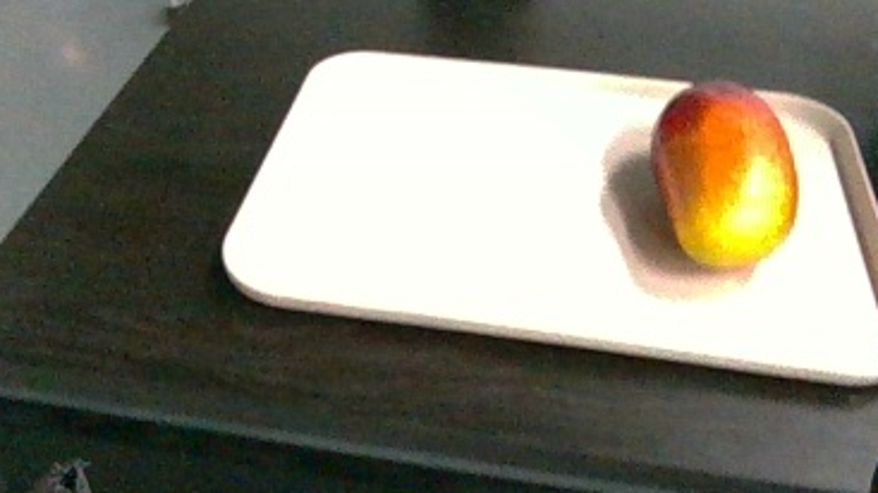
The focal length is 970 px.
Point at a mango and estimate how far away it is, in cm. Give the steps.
Position in the image: (726, 171)
Endpoints: (661, 195), (793, 157)
Size in pixels = sqrt((793 - 661)^2 + (195 - 157)^2) = 137 px
True size: about 5.9 cm
Depth = focal length * true size / size in pixels = 970 * 5.9 / 137 = 41.8 cm
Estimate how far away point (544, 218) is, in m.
0.47
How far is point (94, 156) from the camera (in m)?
0.52
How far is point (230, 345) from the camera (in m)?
0.41
